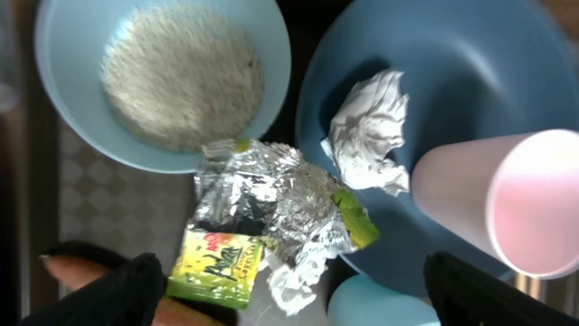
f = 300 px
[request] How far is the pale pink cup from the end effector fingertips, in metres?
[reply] about 0.110 m
